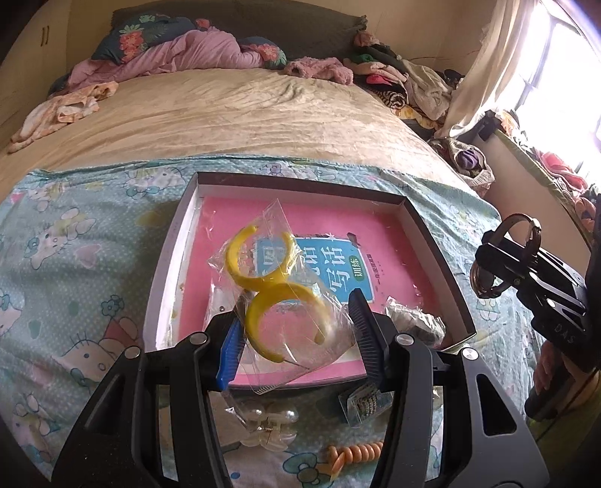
dist point column 339, row 386 to point column 437, row 135 (inches): 70.3
dist point column 440, row 82 to point column 386, row 262 (inches): 73.9
dist point column 339, row 290 to point column 305, row 411 (inches): 4.8
point column 305, row 411 depth (from camera) (inches): 5.7
camera depth of point column 283, row 44 (inches): 50.0
additional distance point column 386, row 262 beyond point column 339, row 290 (inches): 1.6
point column 440, row 82 distance from lens (inches): 49.1
